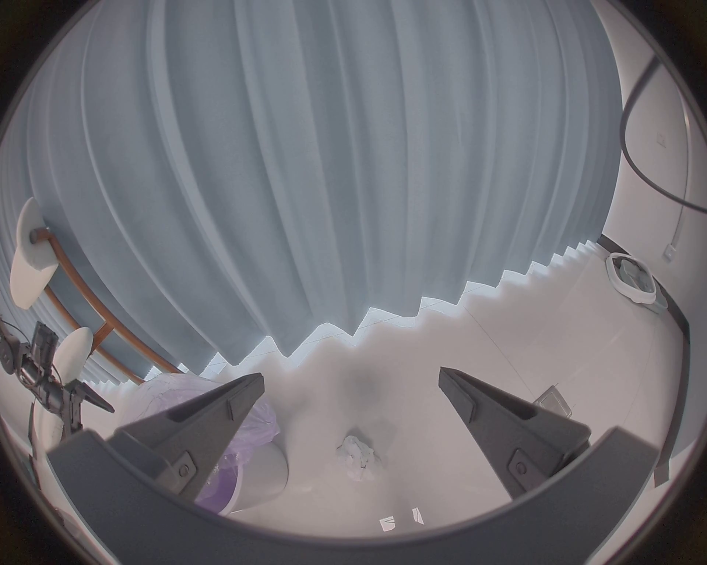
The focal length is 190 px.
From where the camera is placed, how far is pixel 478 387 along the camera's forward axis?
6.5 cm

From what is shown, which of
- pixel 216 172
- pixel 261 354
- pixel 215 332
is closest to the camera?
pixel 216 172

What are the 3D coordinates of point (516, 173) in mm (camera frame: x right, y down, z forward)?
(494, -332, 416)

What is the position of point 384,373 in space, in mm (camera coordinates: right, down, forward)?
(92, 266, 525)

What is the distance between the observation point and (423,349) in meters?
0.56

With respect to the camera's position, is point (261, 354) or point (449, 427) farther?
point (261, 354)

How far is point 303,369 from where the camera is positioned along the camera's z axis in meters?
0.57

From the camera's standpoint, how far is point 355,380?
1.714 ft

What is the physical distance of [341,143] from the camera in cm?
30.0

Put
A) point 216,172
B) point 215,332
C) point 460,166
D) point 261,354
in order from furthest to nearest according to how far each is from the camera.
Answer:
1. point 261,354
2. point 215,332
3. point 460,166
4. point 216,172

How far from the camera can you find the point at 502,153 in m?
0.37

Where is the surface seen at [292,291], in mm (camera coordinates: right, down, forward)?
(-167, 22, 512)

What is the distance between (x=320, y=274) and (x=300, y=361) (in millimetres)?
314

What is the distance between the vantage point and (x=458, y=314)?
0.64 m

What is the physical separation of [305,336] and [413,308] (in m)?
0.37

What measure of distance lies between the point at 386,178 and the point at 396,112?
13.2 cm

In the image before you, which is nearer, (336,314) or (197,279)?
(197,279)

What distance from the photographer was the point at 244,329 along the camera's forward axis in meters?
0.56

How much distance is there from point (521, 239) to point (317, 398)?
0.95 meters

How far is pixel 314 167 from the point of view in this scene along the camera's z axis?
310mm

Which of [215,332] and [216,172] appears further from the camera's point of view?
[215,332]

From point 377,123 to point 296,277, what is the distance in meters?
0.41

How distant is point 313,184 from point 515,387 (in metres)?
0.74
